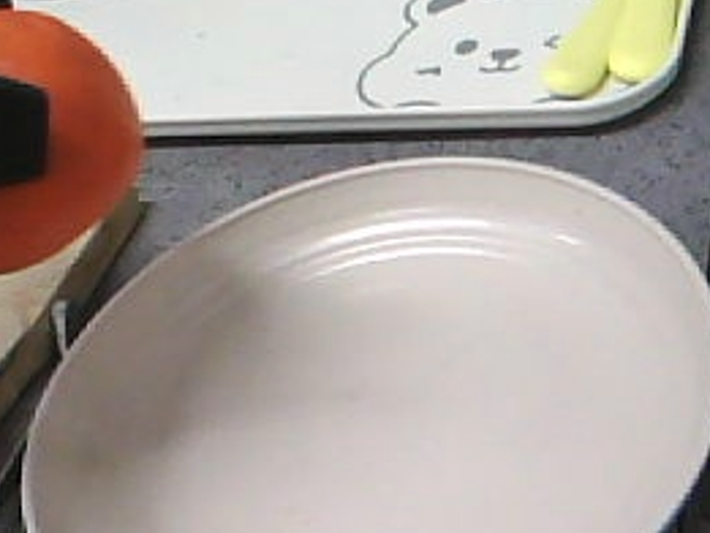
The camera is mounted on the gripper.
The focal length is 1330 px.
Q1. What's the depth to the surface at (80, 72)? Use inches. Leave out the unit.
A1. 13.0

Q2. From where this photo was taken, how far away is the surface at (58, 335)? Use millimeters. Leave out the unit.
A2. 452

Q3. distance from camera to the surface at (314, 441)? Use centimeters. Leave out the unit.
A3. 38.8

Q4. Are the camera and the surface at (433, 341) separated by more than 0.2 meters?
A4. Yes.

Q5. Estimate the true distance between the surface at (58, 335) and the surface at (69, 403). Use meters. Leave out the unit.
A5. 0.060

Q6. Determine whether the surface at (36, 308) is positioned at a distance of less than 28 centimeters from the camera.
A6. No.

